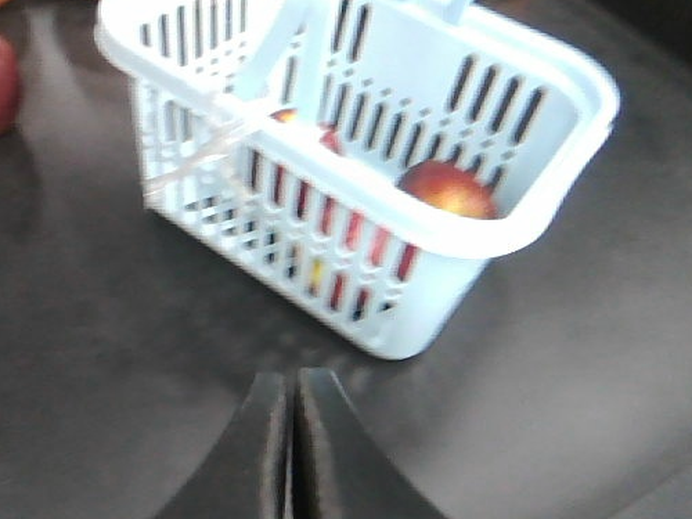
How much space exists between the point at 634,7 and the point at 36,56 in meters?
0.640

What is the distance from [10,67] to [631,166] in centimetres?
52.4

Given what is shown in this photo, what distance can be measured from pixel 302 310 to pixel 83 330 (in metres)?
0.141

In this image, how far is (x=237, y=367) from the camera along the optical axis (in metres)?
0.422

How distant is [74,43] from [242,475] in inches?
24.15

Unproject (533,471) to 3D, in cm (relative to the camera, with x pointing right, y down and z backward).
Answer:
(10.9, 12.5, -41.9)

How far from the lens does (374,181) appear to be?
1.070 ft

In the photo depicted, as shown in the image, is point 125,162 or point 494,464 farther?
point 125,162

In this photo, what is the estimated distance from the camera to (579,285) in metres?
0.525

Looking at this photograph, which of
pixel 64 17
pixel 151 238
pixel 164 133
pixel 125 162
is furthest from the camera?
pixel 64 17

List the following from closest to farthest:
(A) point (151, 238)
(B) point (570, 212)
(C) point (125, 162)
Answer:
(A) point (151, 238) < (C) point (125, 162) < (B) point (570, 212)

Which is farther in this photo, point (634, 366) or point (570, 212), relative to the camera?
point (570, 212)

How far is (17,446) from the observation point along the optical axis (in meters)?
0.362

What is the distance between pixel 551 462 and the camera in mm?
424

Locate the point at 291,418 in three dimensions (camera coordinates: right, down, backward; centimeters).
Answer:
(-0.8, 2.4, -10.2)

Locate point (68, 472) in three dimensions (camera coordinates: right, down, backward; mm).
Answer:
(-149, 115, -359)

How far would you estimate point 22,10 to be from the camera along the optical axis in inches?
24.42

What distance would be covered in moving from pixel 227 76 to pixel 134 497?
311 millimetres

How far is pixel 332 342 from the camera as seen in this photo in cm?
44.8

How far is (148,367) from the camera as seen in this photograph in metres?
0.409

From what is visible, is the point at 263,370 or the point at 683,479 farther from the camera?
the point at 263,370

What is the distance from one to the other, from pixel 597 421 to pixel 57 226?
38.1 cm

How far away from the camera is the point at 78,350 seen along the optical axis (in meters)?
0.405
